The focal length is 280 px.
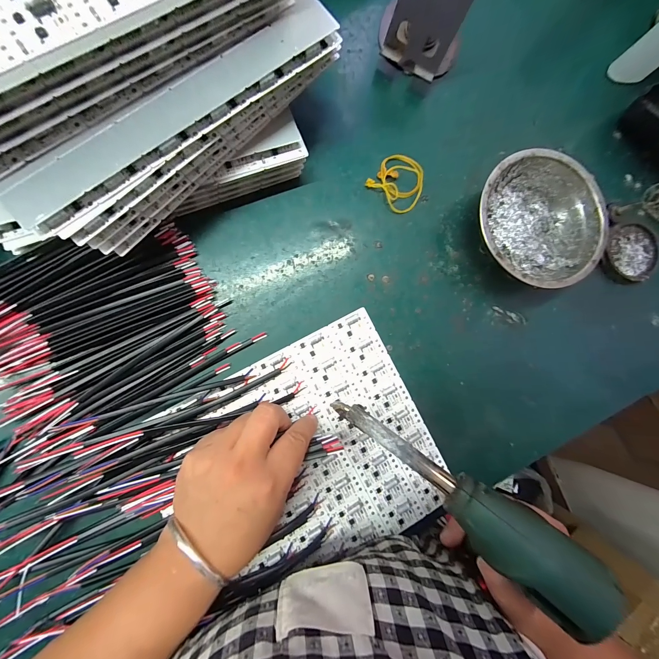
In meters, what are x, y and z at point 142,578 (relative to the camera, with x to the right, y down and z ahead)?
(-0.120, 0.160, 0.180)

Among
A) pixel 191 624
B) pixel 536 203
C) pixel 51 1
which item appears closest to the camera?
pixel 51 1

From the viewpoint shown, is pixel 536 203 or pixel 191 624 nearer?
pixel 191 624

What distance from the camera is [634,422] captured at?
603mm

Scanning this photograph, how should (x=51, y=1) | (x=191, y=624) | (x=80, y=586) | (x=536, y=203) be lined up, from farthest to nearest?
(x=536, y=203) > (x=80, y=586) > (x=191, y=624) > (x=51, y=1)

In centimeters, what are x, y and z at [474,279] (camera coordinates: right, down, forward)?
(15.0, -5.2, 28.9)

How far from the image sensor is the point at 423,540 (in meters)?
0.265

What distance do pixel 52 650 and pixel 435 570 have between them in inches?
9.87

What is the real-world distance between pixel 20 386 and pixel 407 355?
0.332 m

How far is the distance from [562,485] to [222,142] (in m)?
1.244

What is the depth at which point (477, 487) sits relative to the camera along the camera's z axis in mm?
176

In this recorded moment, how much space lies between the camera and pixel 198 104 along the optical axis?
0.592ft

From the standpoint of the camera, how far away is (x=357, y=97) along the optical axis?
28.7 centimetres

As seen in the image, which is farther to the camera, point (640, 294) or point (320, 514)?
point (640, 294)

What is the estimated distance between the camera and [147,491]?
226 mm

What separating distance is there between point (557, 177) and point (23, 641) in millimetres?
607

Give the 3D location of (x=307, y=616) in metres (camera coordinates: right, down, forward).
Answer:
(-0.013, 0.170, 0.166)

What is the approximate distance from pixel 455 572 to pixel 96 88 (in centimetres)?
40.5

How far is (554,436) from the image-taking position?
11.30 inches

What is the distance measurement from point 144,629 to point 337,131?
414mm

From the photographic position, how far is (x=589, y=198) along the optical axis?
26.8 centimetres

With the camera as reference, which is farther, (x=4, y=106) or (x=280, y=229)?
(x=280, y=229)

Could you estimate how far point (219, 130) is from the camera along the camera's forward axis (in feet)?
0.642
